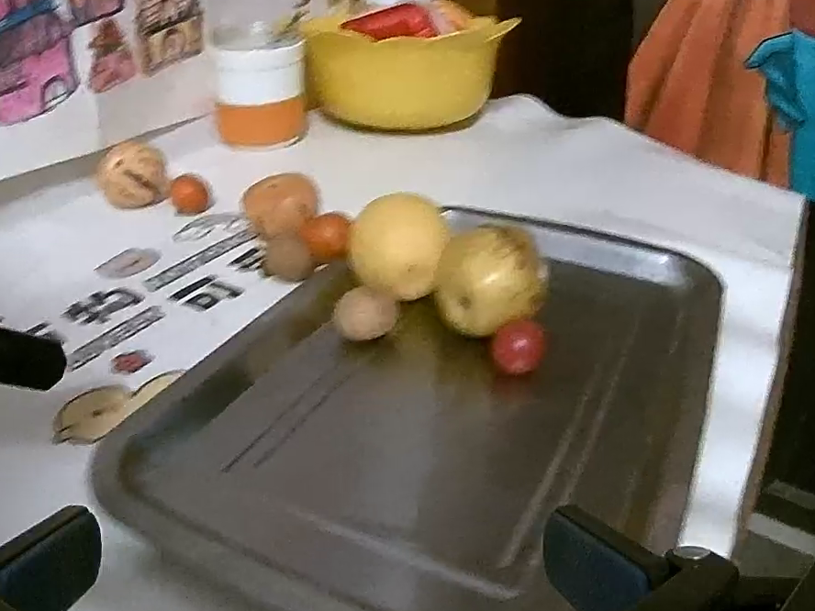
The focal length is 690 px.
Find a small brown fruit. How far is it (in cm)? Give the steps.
Location: (367, 313)
Opposite edges: (336, 306), (394, 326)
Span in pixels = √((394 - 336)² + (326 - 306)²) = 61 px
Actual span ≈ 2.8 cm
Distance from the camera = focal length × actual span / span in pixels = 690 × 2.8 / 61 = 31.7 cm
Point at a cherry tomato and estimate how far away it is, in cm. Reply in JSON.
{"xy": [520, 346], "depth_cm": 28.5}
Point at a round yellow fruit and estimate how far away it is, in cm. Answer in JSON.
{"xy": [397, 238], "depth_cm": 32.9}
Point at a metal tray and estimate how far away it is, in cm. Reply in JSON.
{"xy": [377, 491], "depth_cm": 24.5}
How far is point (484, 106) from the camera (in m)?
0.65
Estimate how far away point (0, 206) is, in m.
0.46
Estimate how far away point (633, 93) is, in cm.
79.5
